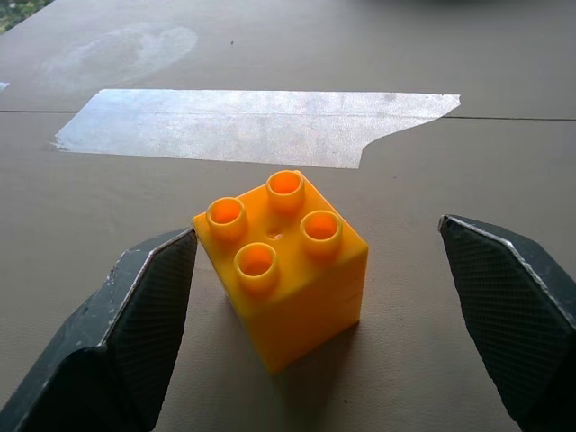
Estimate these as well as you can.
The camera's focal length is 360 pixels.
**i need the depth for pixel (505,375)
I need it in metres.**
Depth: 0.071 metres.

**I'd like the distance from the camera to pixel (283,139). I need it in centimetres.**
Roughly 18.7 centimetres.

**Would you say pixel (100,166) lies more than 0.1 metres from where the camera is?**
Yes

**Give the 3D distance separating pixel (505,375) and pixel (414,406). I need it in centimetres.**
Estimated: 3.1 centimetres.

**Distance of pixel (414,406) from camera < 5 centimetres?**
No

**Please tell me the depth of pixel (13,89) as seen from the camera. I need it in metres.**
0.286 metres, roughly.

